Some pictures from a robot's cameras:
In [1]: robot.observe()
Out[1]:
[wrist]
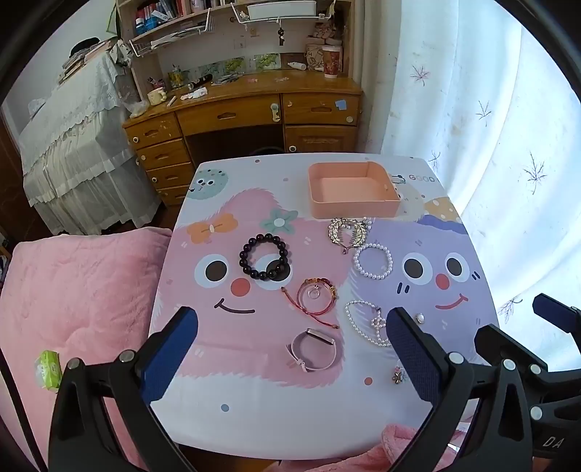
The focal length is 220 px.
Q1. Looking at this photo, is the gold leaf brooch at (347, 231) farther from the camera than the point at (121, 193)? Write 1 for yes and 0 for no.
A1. 0

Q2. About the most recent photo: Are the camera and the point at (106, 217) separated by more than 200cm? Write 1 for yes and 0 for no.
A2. 0

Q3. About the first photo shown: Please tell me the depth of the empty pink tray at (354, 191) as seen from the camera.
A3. 47.6cm

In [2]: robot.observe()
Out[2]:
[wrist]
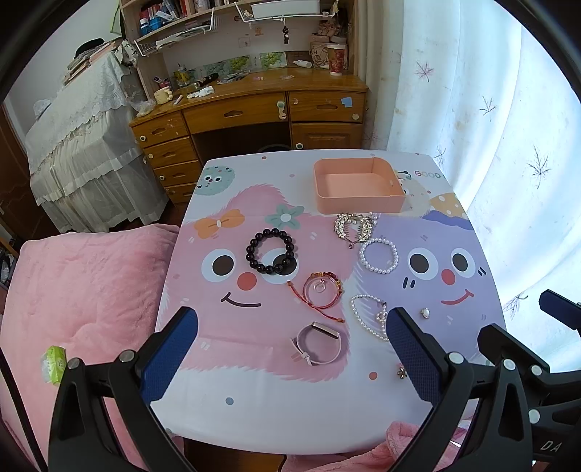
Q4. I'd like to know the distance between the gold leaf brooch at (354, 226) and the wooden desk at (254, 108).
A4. 75.7cm

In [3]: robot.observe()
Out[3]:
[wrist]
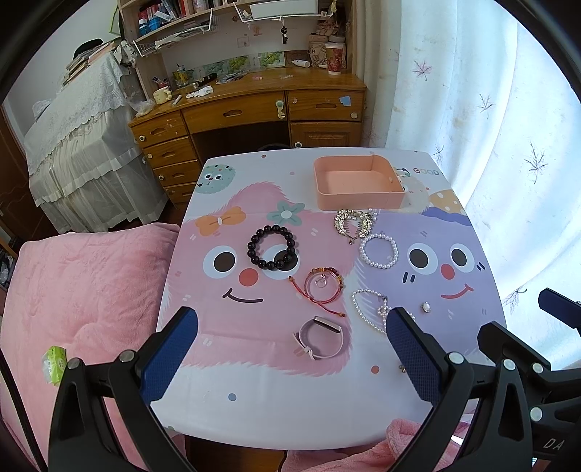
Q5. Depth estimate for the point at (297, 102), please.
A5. 81.7cm

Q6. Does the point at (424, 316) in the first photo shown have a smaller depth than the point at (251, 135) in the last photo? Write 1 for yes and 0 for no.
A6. 1

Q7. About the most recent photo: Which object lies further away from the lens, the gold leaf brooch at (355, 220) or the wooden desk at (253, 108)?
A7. the wooden desk

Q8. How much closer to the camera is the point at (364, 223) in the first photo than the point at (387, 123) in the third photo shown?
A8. 22.5cm

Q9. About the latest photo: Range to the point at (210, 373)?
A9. 29.0cm

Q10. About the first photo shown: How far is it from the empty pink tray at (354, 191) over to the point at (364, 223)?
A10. 9.3cm

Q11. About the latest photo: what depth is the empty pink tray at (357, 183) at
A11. 47.8cm

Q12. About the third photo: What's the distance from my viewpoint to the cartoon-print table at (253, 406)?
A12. 26.1cm

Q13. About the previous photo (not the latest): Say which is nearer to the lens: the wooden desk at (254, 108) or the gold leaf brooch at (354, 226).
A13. the gold leaf brooch

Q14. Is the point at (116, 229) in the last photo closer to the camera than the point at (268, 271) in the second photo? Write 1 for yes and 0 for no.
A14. 0

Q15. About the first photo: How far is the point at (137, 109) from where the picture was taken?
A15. 78.3cm

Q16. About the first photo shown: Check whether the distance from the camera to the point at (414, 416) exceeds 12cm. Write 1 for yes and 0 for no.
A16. 1

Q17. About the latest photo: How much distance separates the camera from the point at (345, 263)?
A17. 37.5cm

